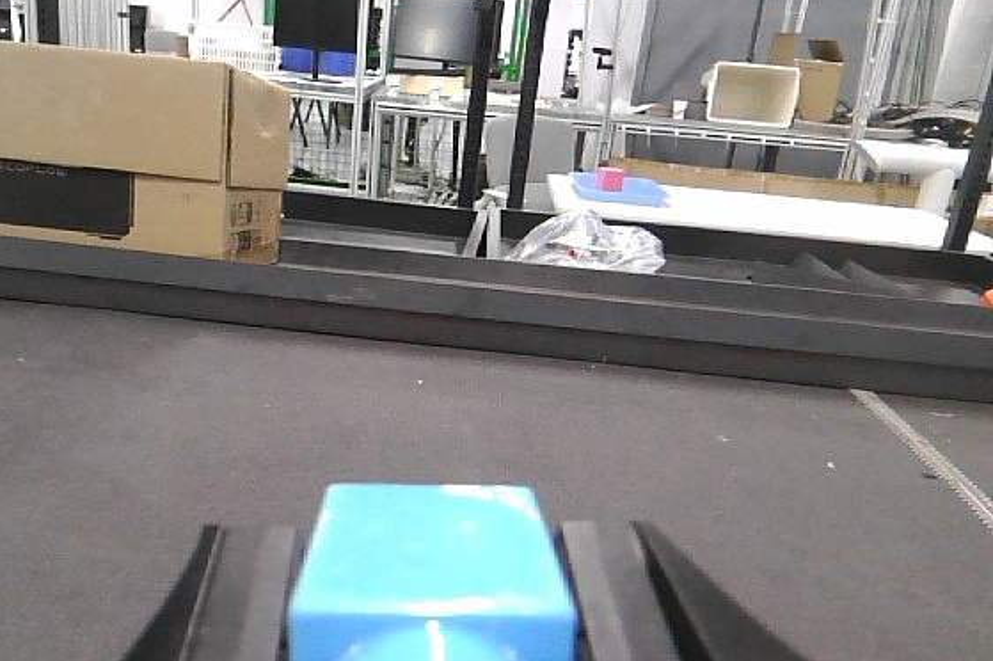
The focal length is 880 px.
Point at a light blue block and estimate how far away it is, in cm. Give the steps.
Pixel: (437, 578)
Edge pixels: (290, 643), (574, 645)
Apparent size = √((574 − 290)² + (645 − 643)²) = 284 px
Physical size ≈ 2.8 cm
Distance = focal length × physical size / apparent size = 880 × 2.8 / 284 = 8.7 cm
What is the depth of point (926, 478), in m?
0.78
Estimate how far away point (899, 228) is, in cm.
201.2
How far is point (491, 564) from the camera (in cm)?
9.6
